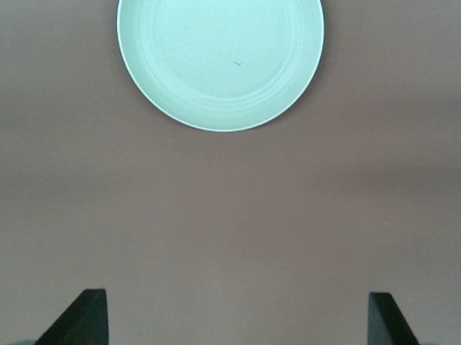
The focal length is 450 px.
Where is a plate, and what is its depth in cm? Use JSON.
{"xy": [220, 18], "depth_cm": 49.9}
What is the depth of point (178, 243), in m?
0.587
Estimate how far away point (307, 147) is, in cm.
54.9
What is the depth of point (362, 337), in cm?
63.3
